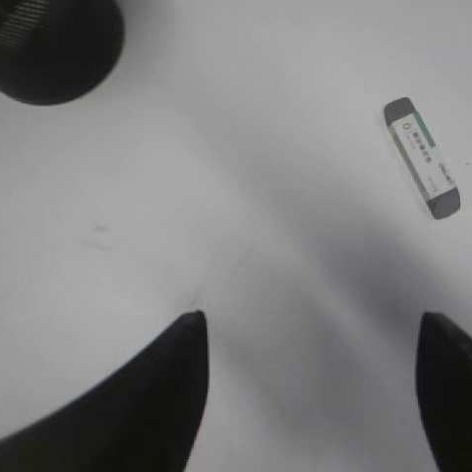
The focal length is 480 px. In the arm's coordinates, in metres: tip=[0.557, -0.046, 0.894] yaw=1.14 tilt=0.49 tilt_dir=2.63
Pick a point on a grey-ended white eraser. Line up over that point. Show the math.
Grey-ended white eraser: pixel (415, 143)
Where the gripper would land: (297, 318)
Gap right in the image ≈ 0.059 m
Gap up in the image ≈ 0.089 m
Image right, in the arm's axes = (cos(yaw), sin(yaw)) = (cos(1.14), sin(1.14)) = (0.418, 0.909)
Image up, in the arm's axes = (-sin(yaw), cos(yaw)) = (-0.909, 0.418)
Move = gap right * image right + gap up * image up = 0.059 * (0.418, 0.909) + 0.089 * (-0.909, 0.418) = (-0.056, 0.091) m
New position = tip + move = (0.557, -0.046) + (-0.056, 0.091) = (0.501, 0.045) m
Length of the move = sqrt((-0.056)^2 + 0.091^2) = 0.107 m
Lined up before moving (within 0.02 m)? 0.107 >= 0.02, so no
